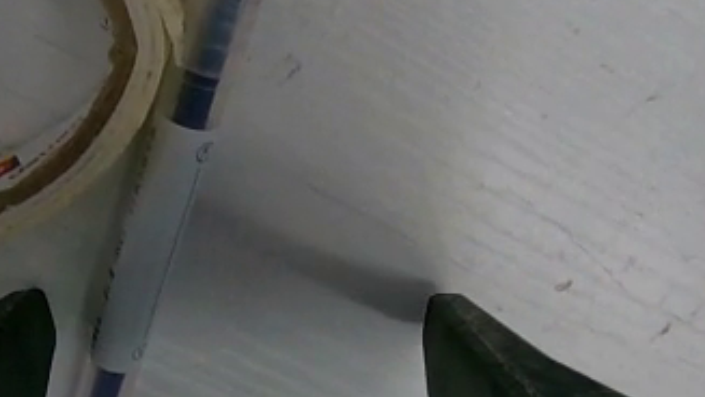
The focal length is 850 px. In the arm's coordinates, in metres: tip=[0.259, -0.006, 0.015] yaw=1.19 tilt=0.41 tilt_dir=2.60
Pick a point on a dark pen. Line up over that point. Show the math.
Dark pen: at (184, 121)
Going straight down, the gripper lands at: (233, 304)
Error right in the image ≈ -0.007 m
Error up in the image ≈ 0.038 m
Image right, in the arm's axes = (cos(yaw), sin(yaw)) = (cos(1.19), sin(1.19)) = (0.372, 0.928)
Image up, in the arm's axes = (-sin(yaw), cos(yaw)) = (-0.928, 0.372)
Move = error right * image right + error up * image up = -0.007 * (0.372, 0.928) + 0.038 * (-0.928, 0.372) = (-0.038, 0.008) m
Target = tip + move = (0.259, -0.006) + (-0.038, 0.008) = (0.221, 0.002) m
Length of the move = sqrt((-0.038)^2 + 0.008^2) = 0.039 m
Already lined up (within 0.02 m)? 0.039 >= 0.02, so no
